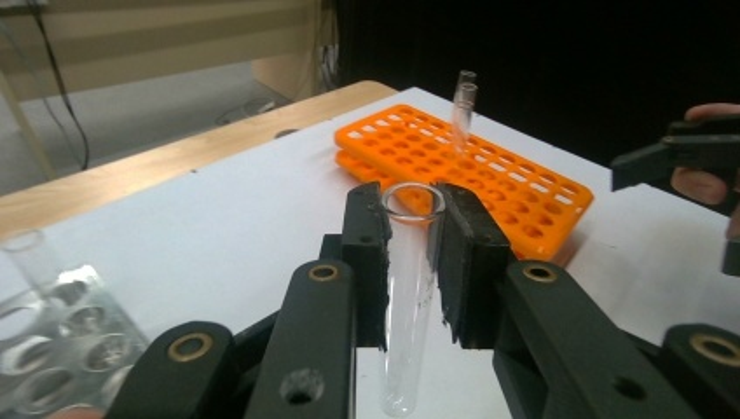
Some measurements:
(1) Camera-wise, the spot at pixel [189, 81] or the spot at pixel [531, 130], which is closer?
Solution: The spot at pixel [531, 130].
(2) Camera-wise, the spot at pixel [206, 75] or the spot at pixel [695, 185], which is closer?
Solution: The spot at pixel [695, 185].
(3) Camera-wise, the spot at pixel [95, 96] or the spot at pixel [51, 105], which is closer?
Solution: The spot at pixel [51, 105].
